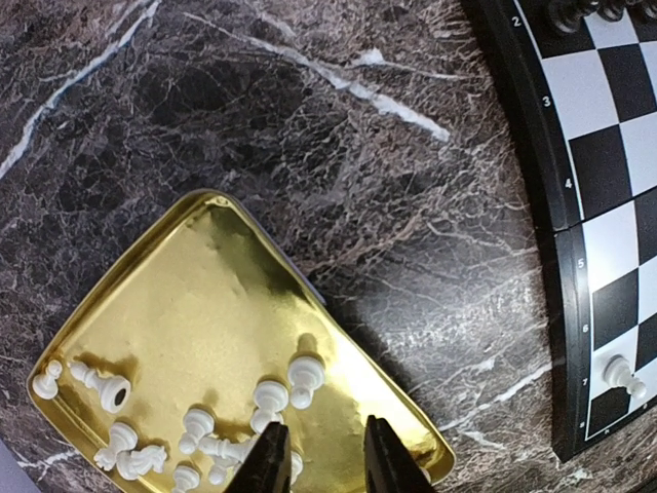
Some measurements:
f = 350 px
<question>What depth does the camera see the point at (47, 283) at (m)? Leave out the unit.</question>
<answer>0.143</answer>
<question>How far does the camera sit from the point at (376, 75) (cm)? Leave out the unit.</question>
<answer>11.9</answer>
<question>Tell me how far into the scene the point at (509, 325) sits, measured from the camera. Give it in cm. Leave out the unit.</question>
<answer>13.9</answer>
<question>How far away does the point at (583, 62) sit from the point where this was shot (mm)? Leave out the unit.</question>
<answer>97</answer>
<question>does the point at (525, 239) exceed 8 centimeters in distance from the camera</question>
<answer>yes</answer>
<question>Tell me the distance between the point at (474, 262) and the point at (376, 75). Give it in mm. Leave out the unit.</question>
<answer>82</answer>
